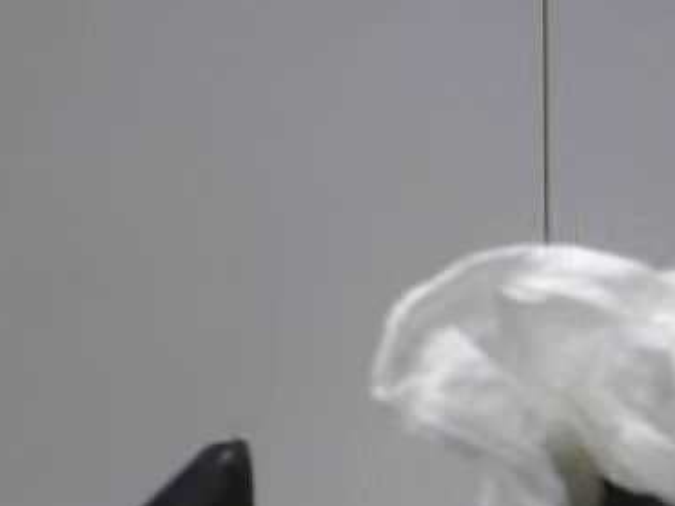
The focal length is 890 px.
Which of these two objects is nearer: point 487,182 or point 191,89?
point 191,89

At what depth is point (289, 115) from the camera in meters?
0.359

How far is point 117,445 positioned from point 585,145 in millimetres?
262

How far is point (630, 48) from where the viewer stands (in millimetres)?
440

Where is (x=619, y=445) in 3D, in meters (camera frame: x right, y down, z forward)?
(0.029, 0.020, 0.091)

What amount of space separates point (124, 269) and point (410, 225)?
0.421ft

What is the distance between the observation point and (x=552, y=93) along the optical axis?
423 mm

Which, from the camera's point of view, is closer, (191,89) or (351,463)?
(191,89)

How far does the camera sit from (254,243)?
1.201ft

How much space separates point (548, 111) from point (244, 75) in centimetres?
15.9

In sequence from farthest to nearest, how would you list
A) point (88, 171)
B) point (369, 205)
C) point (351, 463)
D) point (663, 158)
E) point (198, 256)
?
point (663, 158) > point (351, 463) > point (369, 205) > point (198, 256) > point (88, 171)

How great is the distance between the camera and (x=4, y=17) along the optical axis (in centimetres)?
30.0

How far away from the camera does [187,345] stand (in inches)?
14.31

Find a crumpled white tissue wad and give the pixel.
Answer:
(619, 381)

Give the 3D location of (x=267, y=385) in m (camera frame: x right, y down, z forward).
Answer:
(-0.030, 0.058, 0.389)

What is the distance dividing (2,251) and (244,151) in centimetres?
9.4

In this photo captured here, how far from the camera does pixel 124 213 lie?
0.337 m

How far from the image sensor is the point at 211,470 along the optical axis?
0.355 feet
